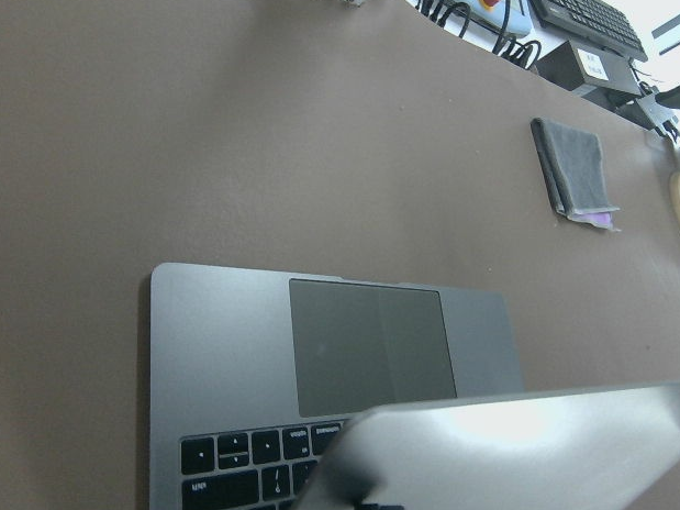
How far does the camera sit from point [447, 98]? about 51 centimetres
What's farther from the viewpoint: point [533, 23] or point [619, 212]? point [533, 23]
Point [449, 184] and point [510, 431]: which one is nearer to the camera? point [510, 431]
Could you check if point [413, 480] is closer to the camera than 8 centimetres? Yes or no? no
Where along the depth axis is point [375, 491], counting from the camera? about 14 centimetres
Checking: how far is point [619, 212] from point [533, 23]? about 46 centimetres
